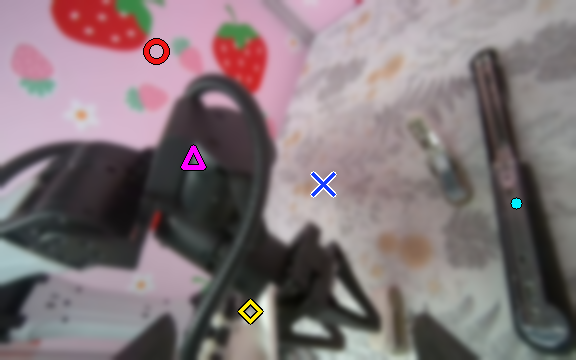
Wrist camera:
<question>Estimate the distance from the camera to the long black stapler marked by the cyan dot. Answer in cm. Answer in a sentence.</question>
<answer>It's about 20.7 cm away.</answer>
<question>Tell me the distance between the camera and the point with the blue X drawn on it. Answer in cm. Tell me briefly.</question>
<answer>Looks like 48.4 cm.</answer>
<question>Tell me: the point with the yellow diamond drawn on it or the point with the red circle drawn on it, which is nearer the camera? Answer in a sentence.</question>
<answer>The point with the yellow diamond drawn on it is nearer.</answer>
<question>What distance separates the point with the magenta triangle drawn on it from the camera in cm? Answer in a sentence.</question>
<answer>I'd say 14.5 cm.</answer>
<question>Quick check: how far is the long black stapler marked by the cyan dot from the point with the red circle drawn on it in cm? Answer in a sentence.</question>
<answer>I get 75.6 cm.</answer>
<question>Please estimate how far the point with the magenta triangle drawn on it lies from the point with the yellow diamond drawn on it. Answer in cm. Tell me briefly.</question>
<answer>About 12.9 cm, straight-line.</answer>
